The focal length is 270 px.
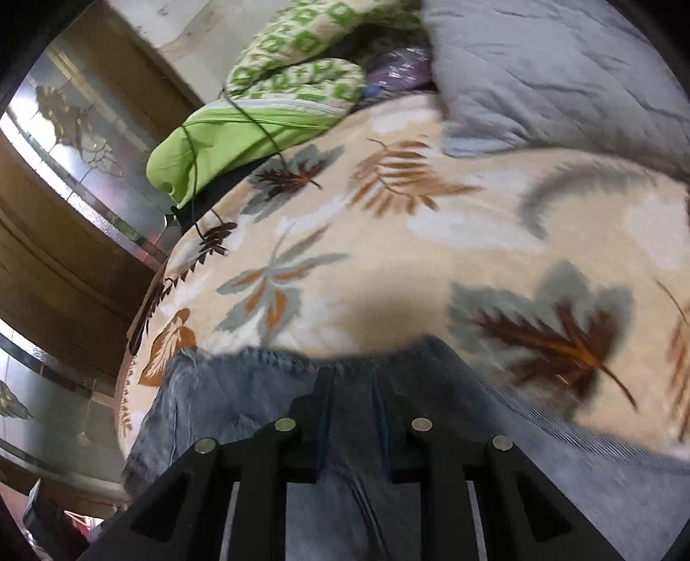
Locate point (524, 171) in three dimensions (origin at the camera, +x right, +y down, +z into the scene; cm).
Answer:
(18.0, -13.7, 20.4)

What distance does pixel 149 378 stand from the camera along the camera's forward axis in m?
0.29

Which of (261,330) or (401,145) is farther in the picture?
(401,145)

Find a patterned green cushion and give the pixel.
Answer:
(302, 65)

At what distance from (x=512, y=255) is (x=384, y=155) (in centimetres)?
20.7

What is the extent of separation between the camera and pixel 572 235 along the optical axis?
15.5 cm

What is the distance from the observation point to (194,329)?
284 millimetres

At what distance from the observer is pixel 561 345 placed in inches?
5.10

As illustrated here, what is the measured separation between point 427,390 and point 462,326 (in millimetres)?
56

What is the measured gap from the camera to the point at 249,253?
1.062 ft

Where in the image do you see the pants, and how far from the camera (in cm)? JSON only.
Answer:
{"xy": [268, 380], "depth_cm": 17.3}

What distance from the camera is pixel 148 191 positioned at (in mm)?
639

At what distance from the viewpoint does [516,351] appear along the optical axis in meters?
0.14

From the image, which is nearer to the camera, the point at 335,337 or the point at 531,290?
the point at 531,290

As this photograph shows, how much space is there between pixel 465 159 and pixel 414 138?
82mm

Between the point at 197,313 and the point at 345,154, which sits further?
the point at 345,154

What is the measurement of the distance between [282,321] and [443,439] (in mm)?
184

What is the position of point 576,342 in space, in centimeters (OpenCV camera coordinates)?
(14.8, 2.5, 12.5)

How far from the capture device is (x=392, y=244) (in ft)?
0.74
